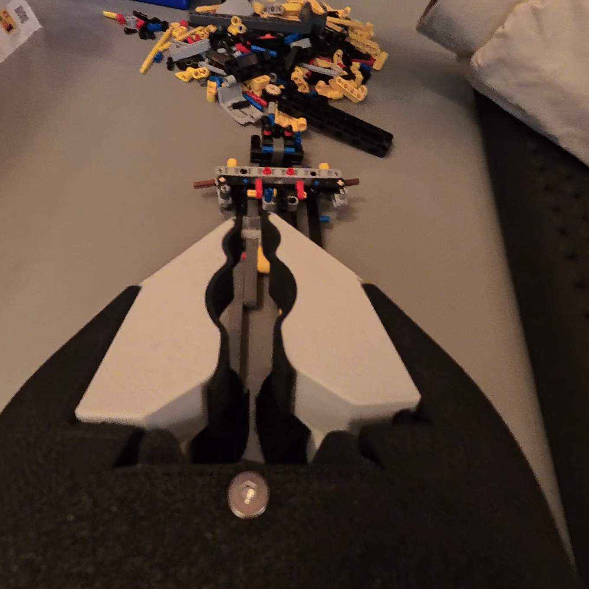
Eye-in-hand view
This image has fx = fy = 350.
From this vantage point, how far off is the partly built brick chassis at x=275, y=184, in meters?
0.232 m
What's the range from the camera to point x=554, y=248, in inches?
10.2 in
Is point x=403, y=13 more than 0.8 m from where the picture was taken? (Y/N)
N
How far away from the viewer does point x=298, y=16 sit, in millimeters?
332 mm
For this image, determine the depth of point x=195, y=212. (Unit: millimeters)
236 mm
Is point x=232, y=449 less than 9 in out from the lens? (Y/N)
Y
